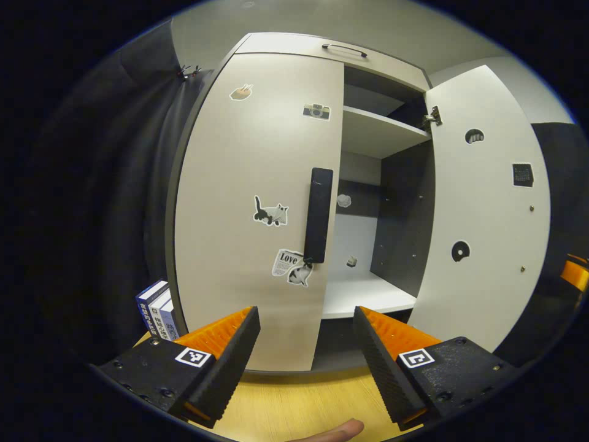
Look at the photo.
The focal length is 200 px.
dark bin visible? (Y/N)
N.

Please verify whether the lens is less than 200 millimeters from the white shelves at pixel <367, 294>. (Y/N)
N.

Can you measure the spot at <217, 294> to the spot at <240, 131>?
About 295 millimeters.

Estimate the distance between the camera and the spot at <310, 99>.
About 278 millimeters.

